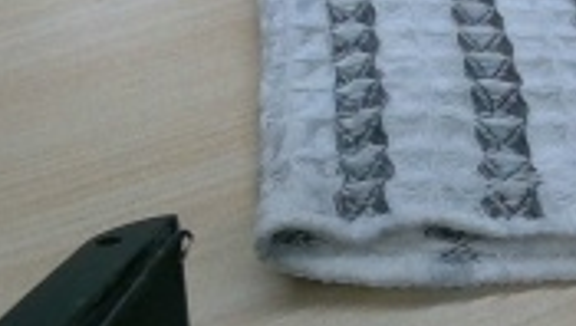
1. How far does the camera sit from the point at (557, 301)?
Approx. 141 millimeters.
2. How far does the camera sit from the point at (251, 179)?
Approx. 163 millimeters.
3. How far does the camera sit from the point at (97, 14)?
Approx. 198 millimeters.
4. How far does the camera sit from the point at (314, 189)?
Approx. 157 millimeters.
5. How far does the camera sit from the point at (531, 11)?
Approx. 190 millimeters.
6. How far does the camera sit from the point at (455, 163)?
Approx. 161 millimeters.
